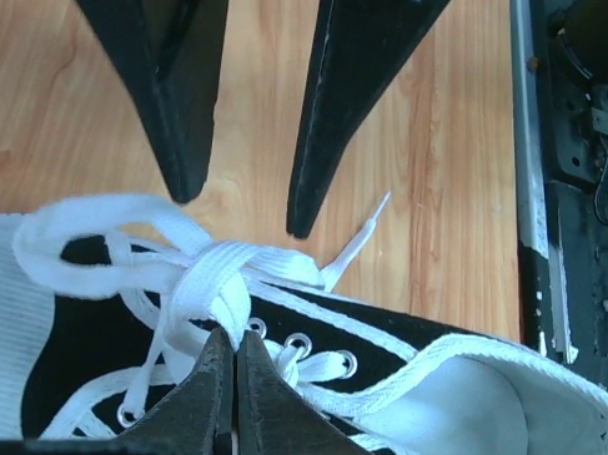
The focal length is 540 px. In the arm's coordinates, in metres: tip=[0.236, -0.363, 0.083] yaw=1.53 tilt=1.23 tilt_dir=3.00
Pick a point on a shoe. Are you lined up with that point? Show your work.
Shoe: at (54, 311)
Where the gripper would land if lowered vertically: (185, 378)
Error right in the image ~ -0.051 m
Error up in the image ~ 0.012 m
Image right, in the arm's axes = (cos(yaw), sin(yaw)) = (cos(1.53), sin(1.53)) = (0.041, 0.999)
Image up, in the arm's axes = (-sin(yaw), cos(yaw)) = (-0.999, 0.041)
Move = error right * image right + error up * image up = -0.051 * (0.041, 0.999) + 0.012 * (-0.999, 0.041) = (-0.014, -0.050) m
Target = tip + move = (0.236, -0.363) + (-0.014, -0.050) = (0.222, -0.413) m
Distance to move = sqrt((-0.014)**2 + (-0.050)**2) = 0.052 m
Lined up (within 0.02 m)? 0.052 >= 0.02, so no
